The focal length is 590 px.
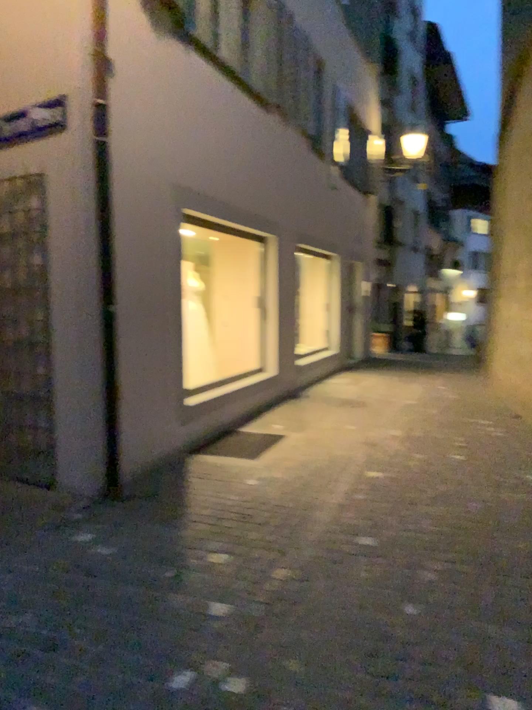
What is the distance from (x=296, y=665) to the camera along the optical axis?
2152mm

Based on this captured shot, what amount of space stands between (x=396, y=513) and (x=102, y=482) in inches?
76.5

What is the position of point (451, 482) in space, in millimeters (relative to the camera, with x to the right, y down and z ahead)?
(1274, 923, 4039)

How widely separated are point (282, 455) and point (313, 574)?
6.88 ft

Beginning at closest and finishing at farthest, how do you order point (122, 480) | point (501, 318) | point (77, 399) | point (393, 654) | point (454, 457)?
point (501, 318) → point (393, 654) → point (77, 399) → point (122, 480) → point (454, 457)

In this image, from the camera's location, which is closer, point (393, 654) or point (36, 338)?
point (393, 654)

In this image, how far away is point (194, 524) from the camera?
3.44m

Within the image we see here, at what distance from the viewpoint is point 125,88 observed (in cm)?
422

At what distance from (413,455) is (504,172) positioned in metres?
3.37

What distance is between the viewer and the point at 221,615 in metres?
2.49

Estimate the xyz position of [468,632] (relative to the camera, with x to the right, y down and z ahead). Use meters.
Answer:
(0.80, 1.11, 2.31)

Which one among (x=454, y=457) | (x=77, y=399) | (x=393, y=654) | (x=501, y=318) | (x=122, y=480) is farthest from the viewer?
(x=454, y=457)

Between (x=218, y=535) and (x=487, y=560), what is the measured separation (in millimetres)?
1402

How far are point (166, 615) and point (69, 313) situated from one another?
2054 mm

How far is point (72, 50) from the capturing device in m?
3.63

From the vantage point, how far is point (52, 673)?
2.09m

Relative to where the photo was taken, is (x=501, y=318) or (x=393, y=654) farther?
(x=393, y=654)

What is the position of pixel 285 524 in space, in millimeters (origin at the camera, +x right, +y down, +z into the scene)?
(120, 1030, 3447)

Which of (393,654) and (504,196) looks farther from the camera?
(393,654)

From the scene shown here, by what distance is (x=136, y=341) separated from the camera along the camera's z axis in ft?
14.6

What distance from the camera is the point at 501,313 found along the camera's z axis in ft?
5.08

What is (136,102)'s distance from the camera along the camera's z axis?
4375 mm

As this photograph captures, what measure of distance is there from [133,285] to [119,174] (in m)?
0.79
